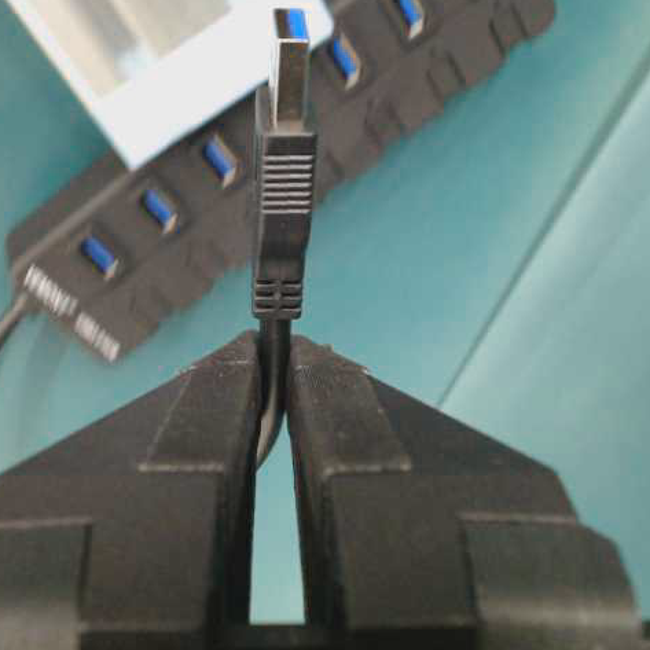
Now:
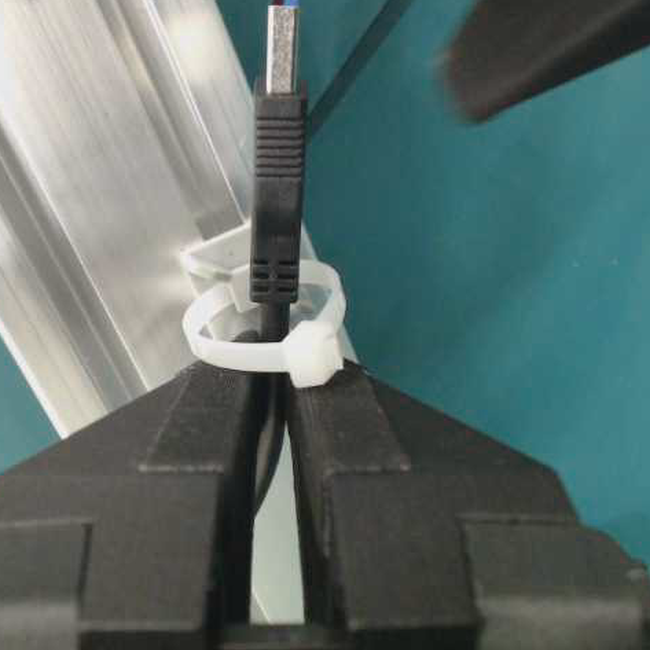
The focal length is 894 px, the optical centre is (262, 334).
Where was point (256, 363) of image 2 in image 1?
moved
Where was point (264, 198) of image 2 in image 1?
moved
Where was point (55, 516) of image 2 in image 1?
on the gripper
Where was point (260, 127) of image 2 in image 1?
moved
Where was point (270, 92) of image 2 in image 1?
moved
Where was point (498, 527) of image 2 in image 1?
on the gripper
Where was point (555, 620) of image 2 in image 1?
on the gripper
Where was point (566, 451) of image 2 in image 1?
out of view
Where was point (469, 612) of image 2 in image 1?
on the gripper
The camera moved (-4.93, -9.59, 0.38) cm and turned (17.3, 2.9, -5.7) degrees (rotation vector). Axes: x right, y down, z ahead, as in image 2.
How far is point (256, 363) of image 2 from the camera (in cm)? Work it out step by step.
Same point in image 1: it moved, so can't triangulate
Depth by eye ≈ 12.8 cm
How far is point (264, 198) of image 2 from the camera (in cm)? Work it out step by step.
Same point in image 1: it moved, so can't triangulate
Depth by eye ≈ 13.6 cm
